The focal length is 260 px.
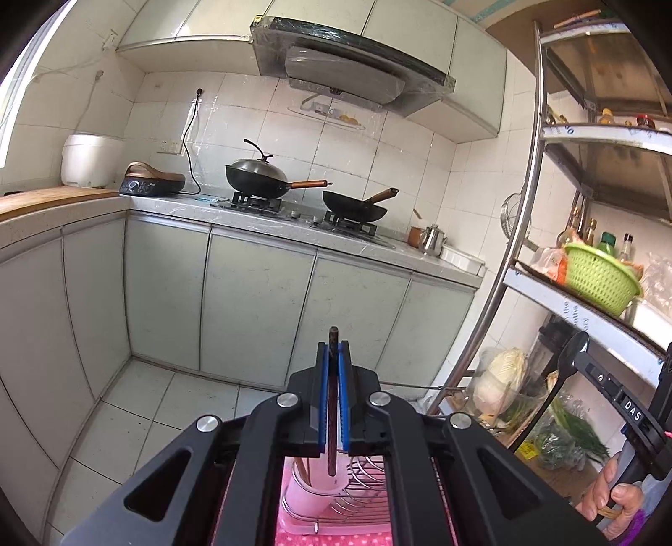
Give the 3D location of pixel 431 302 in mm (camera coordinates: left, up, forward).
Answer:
(-426, -75, 1074)

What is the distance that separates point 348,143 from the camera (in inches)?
51.25

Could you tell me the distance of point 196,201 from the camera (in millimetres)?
872

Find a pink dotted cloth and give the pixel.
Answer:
(336, 539)

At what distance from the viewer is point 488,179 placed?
1098mm

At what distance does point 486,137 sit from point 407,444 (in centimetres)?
156.8

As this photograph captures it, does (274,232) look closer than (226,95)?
Yes

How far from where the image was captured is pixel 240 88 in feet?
3.527

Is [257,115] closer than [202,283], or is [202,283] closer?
[202,283]

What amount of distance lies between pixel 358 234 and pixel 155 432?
45.76 inches

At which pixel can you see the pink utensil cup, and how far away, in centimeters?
(315, 479), 21.6 centimeters

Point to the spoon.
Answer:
(573, 348)

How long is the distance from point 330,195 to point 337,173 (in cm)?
34.5

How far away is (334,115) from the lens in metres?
1.228

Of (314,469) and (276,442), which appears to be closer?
(276,442)

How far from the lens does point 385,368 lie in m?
1.167

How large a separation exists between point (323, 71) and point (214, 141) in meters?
0.694

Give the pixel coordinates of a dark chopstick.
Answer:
(332, 445)

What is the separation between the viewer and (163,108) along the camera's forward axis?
1011 millimetres

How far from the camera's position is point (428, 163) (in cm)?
140.0

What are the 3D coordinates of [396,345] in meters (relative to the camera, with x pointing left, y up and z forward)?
(-0.279, -0.272, 1.122)

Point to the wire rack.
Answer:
(365,474)
